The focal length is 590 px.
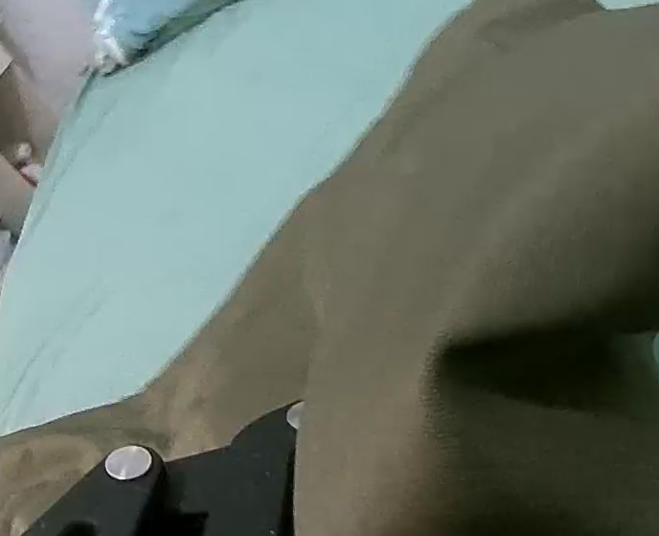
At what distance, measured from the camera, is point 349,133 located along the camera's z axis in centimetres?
49.7

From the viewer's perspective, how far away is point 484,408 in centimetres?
6.2

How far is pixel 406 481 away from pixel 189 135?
0.670 metres

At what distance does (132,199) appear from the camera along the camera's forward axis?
0.671m

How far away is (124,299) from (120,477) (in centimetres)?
50.8

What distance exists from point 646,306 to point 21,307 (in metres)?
0.779

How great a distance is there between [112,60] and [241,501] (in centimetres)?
114.4

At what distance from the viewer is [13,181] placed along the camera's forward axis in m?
1.596

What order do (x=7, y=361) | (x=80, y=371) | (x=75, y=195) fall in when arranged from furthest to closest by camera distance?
(x=75, y=195) > (x=7, y=361) > (x=80, y=371)

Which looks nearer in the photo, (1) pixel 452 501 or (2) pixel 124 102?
(1) pixel 452 501

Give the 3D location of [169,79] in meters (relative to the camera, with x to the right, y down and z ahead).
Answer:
(-0.255, -0.277, 0.859)

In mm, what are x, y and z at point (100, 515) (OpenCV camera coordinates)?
(-30, 33, 68)

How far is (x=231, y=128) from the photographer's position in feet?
2.067

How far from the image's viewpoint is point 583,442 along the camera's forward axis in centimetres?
6.2

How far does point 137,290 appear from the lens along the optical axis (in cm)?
54.9

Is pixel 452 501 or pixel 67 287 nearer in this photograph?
pixel 452 501

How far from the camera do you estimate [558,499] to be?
0.058 meters
